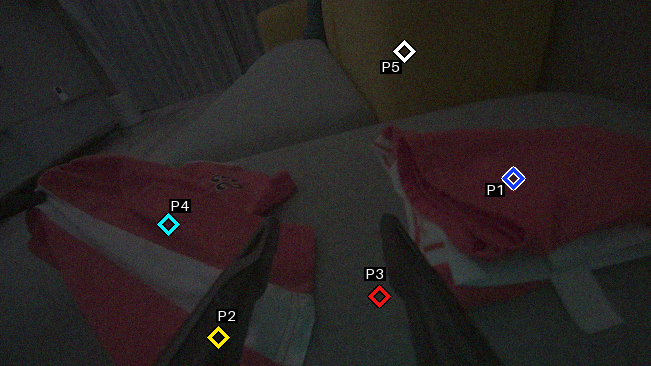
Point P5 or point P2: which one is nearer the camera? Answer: Point P2
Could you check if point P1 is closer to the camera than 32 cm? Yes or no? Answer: Yes
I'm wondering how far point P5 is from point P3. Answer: 44.8 cm
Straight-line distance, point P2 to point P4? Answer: 15.4 cm
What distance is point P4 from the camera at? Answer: 18.4 cm
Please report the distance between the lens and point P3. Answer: 16.3 cm
